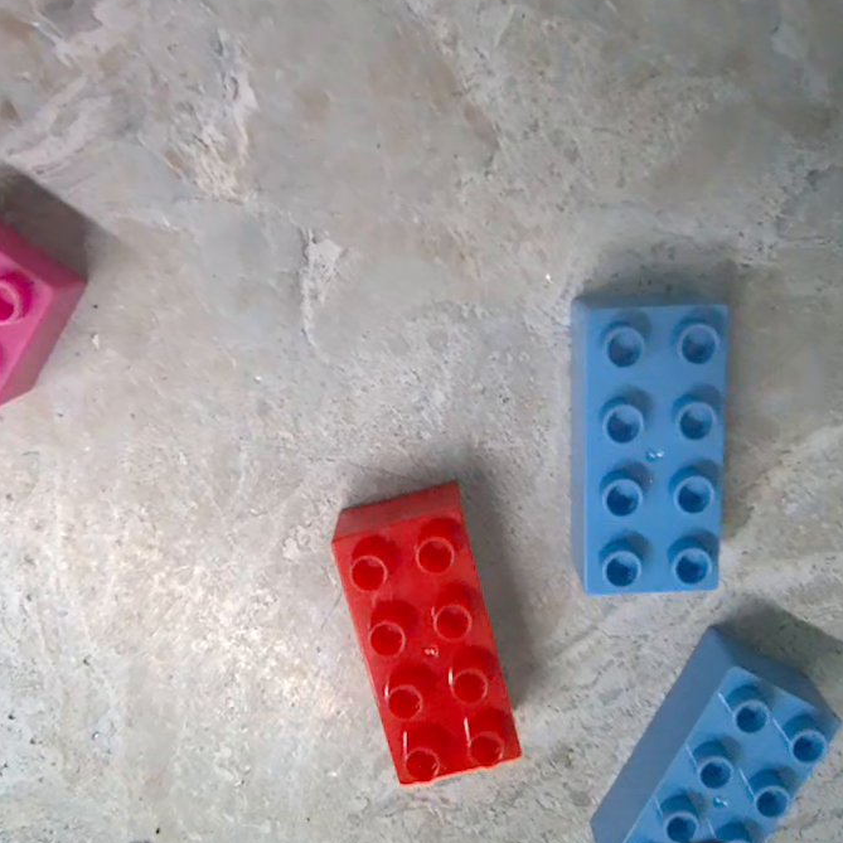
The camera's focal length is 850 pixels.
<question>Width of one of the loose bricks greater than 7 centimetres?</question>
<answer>no</answer>
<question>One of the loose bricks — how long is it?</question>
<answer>approximately 6.7 centimetres</answer>
